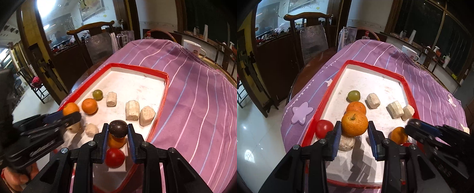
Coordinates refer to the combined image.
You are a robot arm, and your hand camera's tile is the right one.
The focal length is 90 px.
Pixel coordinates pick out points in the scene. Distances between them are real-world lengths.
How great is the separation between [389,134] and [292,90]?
0.916 ft

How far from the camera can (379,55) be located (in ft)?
1.195

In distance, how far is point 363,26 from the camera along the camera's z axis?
4.249 ft

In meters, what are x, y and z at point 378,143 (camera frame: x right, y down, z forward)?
(0.022, 0.040, 0.075)

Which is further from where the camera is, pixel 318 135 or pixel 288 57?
pixel 288 57

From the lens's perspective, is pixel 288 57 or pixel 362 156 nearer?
pixel 362 156

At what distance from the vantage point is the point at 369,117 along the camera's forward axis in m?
0.180

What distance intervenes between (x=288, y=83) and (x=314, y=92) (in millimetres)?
1035

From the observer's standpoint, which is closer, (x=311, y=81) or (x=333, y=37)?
(x=311, y=81)

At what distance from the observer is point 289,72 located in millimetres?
836

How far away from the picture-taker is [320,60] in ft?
1.175

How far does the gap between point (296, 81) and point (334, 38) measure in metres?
1.416

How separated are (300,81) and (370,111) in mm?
235

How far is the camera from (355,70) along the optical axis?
0.284m

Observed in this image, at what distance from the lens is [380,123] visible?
175 mm

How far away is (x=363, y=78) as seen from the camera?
264 millimetres

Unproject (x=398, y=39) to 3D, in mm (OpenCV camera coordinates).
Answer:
(742, -1026, 1161)
